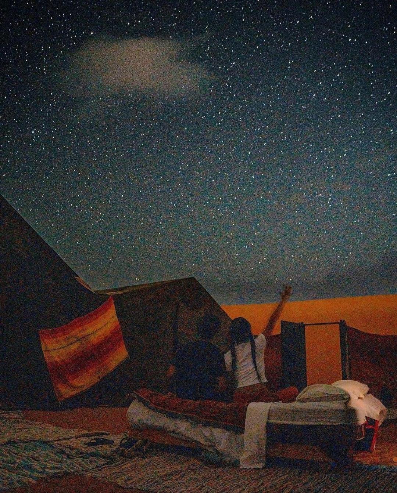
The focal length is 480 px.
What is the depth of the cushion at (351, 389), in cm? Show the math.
Endpoints: (334, 382), (366, 394)
Real size: about 23.1 cm
Size in the image = sqrt((366 - 334)^2 + (394 - 382)^2) = 34 px
Distance = focal length * real size / size in the image = 480 * 23.1 / 34 = 326.1 cm
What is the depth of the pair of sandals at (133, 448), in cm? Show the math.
Endpoints: (117, 447), (148, 447)
Real size: about 19.2 cm
Size in the image = 148 - 117 = 31 px
Distance = focal length * real size / size in the image = 480 * 19.2 / 31 = 297.3 cm
